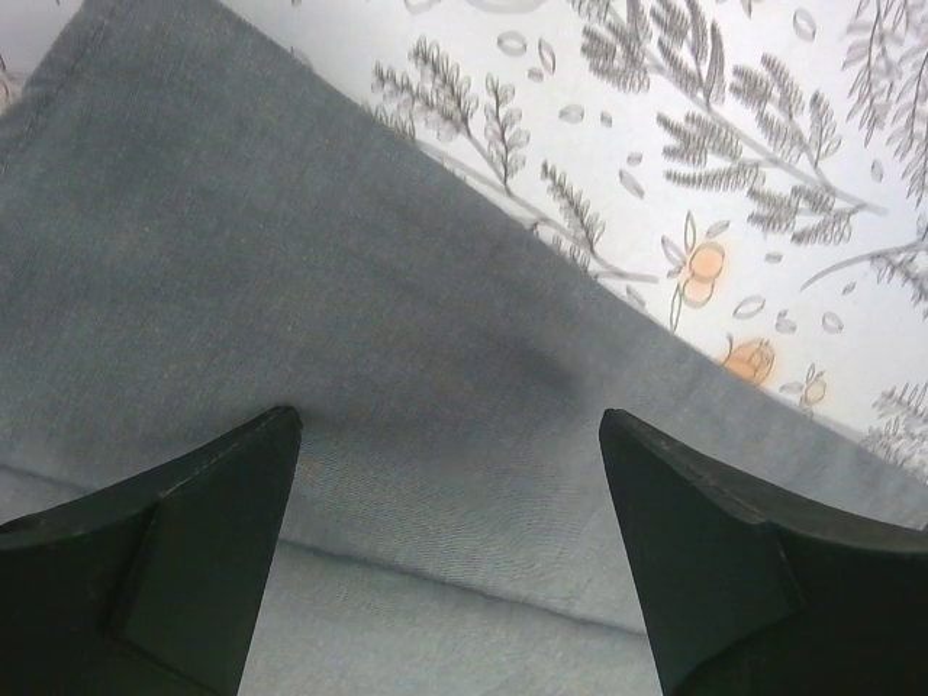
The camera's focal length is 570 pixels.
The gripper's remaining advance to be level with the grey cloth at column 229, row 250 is 2.0 centimetres.
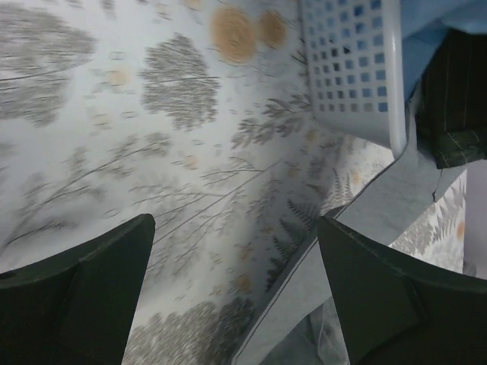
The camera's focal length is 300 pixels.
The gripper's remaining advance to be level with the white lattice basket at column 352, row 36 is 12.6 centimetres.
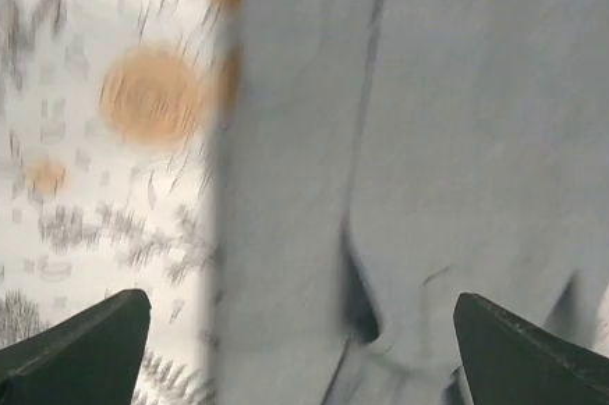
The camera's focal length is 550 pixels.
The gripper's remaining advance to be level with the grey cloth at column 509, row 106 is 15.1 centimetres.
